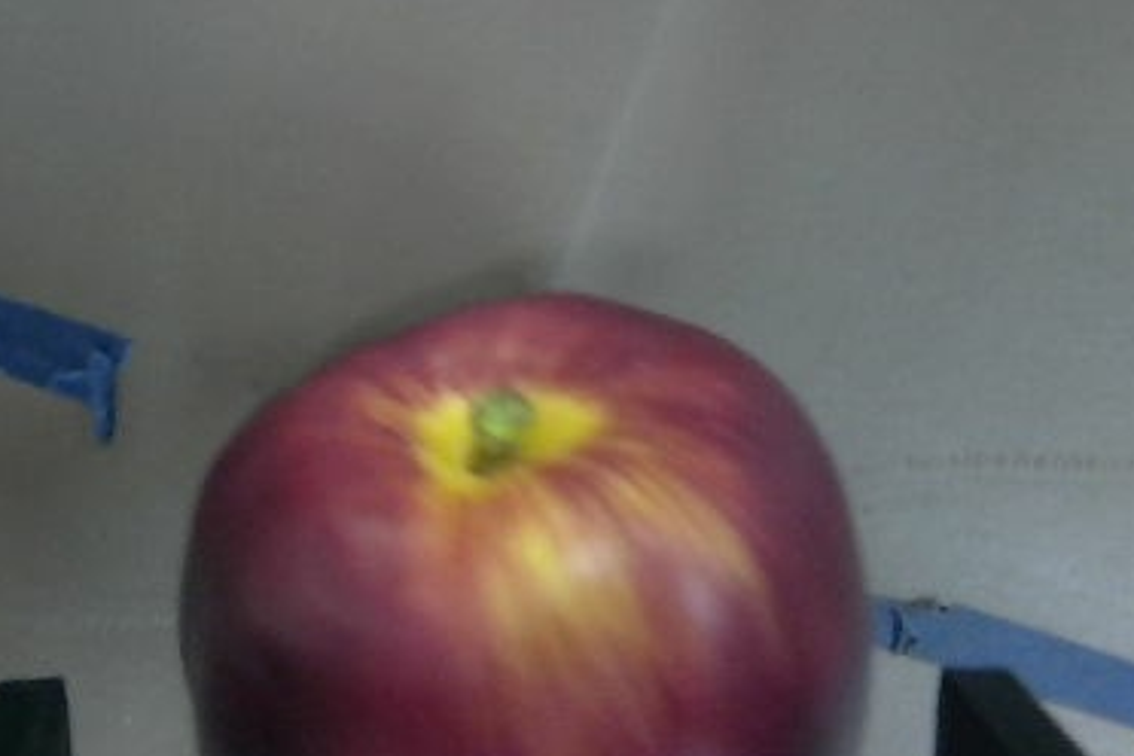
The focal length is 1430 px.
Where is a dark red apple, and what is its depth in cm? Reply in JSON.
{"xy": [528, 617], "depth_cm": 15.0}
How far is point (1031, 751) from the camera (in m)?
0.12
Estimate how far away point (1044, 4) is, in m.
0.19
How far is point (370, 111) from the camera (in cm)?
18.0
